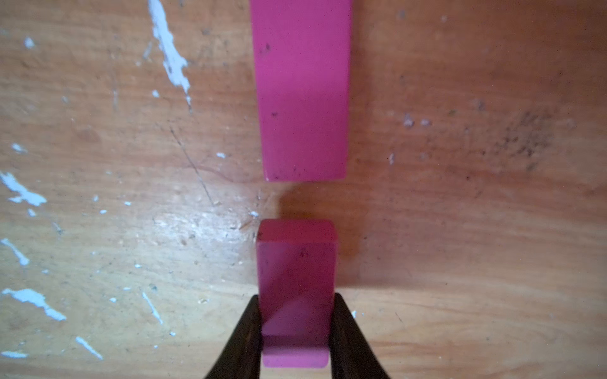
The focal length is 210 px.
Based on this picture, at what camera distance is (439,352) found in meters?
0.117

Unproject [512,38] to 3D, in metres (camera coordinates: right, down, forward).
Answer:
(0.074, -0.048, 0.073)

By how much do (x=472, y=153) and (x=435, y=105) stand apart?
2.5 cm

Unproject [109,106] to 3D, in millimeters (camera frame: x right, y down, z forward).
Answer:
(-72, -28, 81)

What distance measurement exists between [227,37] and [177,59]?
20 millimetres

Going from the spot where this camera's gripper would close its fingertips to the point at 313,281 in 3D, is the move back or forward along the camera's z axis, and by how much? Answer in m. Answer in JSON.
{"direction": "back", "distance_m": 0.018}

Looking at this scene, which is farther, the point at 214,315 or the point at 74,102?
the point at 214,315

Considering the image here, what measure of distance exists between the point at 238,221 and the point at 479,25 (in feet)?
0.368

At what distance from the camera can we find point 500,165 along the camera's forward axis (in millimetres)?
86

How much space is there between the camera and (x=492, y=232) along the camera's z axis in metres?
0.095

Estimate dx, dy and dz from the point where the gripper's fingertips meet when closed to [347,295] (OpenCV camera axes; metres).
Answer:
(0.024, 0.000, 0.011)

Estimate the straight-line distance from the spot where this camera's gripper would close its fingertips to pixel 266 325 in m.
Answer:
0.018

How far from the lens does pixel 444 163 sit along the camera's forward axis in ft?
0.283

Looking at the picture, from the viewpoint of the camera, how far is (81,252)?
0.330 ft

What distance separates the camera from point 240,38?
0.243 ft

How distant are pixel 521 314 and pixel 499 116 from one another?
9.8 cm

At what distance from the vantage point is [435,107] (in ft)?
0.263

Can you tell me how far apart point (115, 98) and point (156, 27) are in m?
0.029

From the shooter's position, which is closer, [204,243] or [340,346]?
[340,346]

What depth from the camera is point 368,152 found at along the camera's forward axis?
8.5 cm

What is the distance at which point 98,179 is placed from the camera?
0.090 meters

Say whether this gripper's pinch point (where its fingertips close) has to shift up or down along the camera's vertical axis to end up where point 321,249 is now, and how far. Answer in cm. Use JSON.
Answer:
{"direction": "up", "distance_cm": 3.0}

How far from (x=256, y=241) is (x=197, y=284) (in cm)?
5.3

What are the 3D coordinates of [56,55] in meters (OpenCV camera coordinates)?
(-0.087, -0.044, 0.076)
